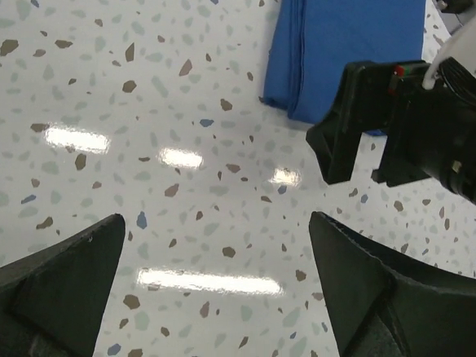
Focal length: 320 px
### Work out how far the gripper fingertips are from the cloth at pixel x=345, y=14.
I'd put it at 0.428 m.

